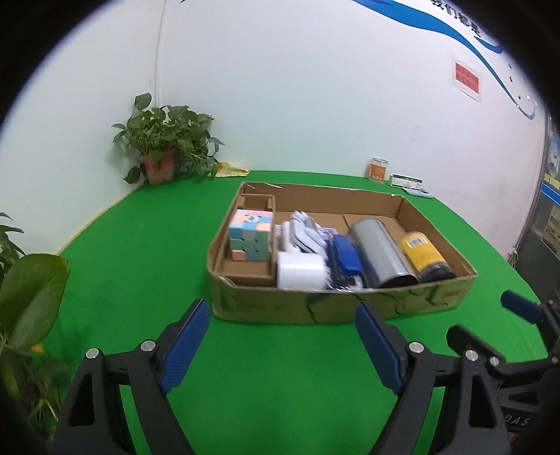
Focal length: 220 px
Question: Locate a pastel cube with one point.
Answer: (251, 235)

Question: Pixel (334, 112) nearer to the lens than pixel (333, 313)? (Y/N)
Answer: N

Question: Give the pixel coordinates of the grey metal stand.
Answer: not visible

